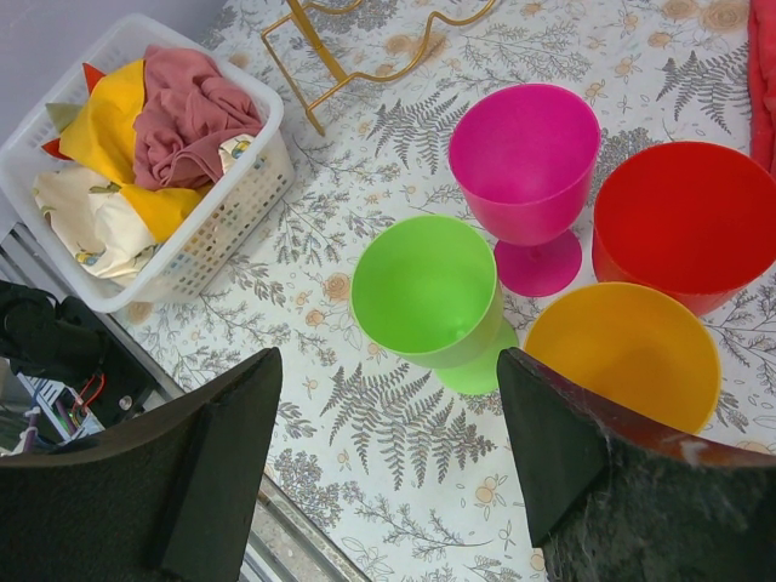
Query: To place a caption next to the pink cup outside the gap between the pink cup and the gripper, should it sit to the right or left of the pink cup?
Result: right
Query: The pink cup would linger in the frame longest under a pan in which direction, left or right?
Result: right
